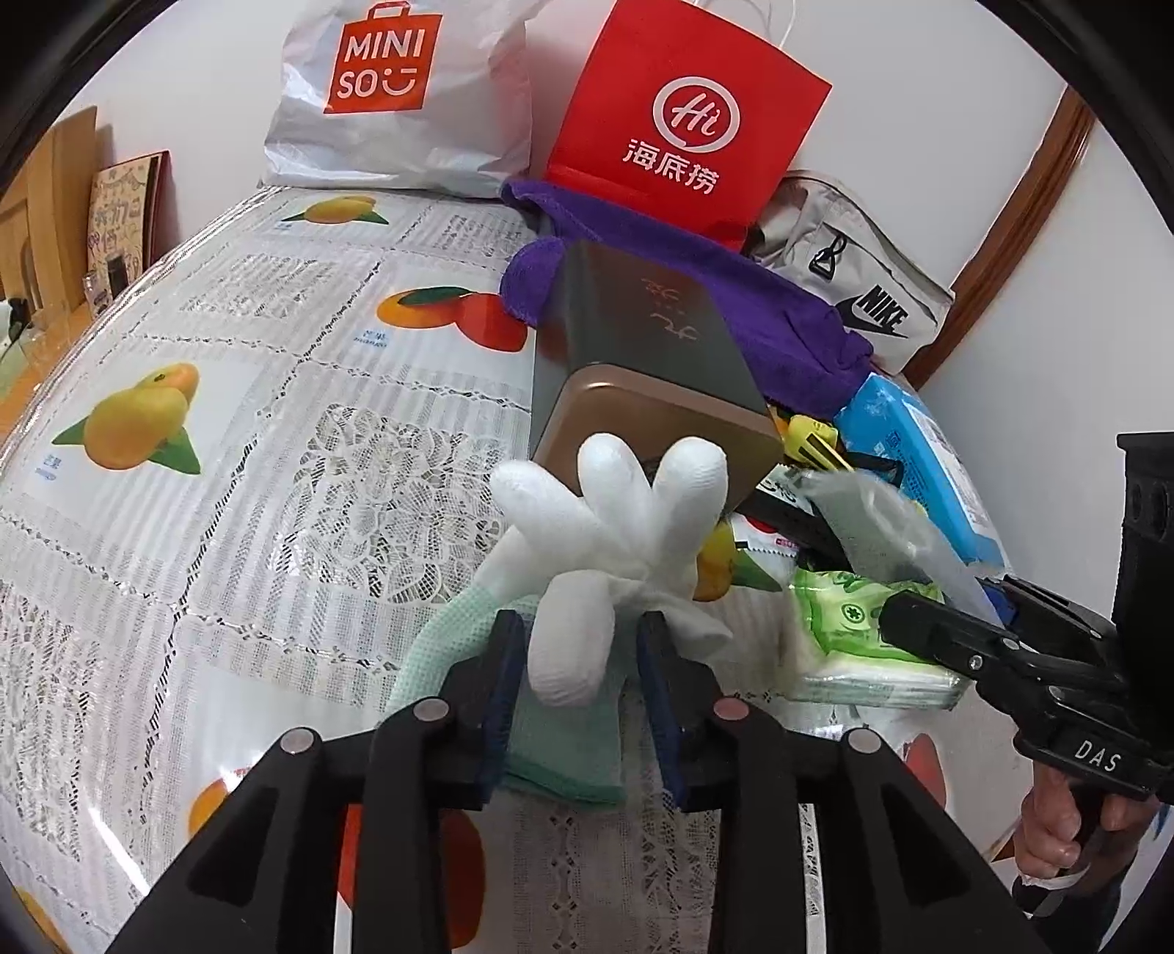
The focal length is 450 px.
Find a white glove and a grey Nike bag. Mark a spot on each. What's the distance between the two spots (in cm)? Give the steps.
White glove: pixel (609, 555), depth ≈ 11.8 cm
Grey Nike bag: pixel (821, 240), depth ≈ 40.3 cm
Offset across the image ≈ 42.8 cm
Depth offset = 40.3 - 11.8 = 28.5 cm
Distance = sqrt(offset across the image^2 + depth offset^2) = sqrt(42.8^2 + 28.5^2) = 51.4 cm
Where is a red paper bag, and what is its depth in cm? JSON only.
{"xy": [642, 133], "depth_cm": 31.4}
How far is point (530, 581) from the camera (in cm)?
12.1
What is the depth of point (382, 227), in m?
0.257
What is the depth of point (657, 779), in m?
0.122
